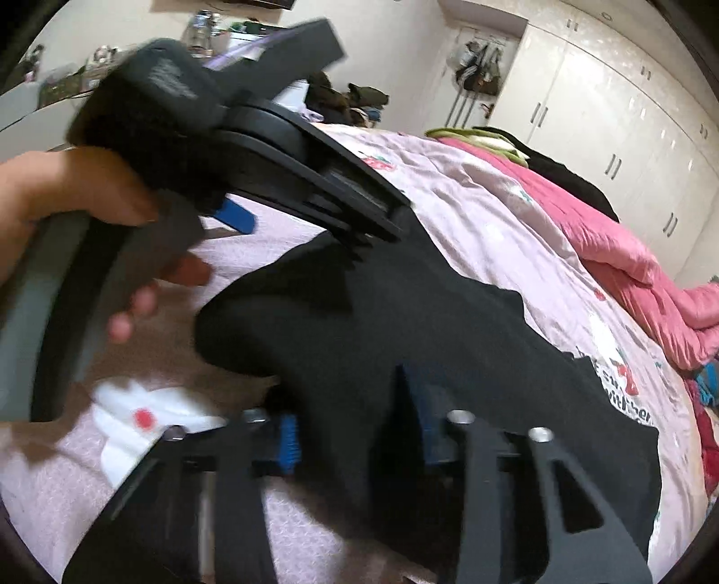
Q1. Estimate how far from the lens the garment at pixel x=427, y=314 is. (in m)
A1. I'd estimate 0.167 m.

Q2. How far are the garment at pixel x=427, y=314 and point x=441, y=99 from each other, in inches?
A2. The distance is about 134.6 in.

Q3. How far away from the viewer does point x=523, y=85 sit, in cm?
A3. The camera is 155.2 cm from point x=523, y=85.

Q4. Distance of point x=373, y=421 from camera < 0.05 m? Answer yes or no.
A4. No

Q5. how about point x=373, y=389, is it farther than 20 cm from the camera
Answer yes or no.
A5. No

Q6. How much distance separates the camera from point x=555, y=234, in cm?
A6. About 50.6 cm from the camera.

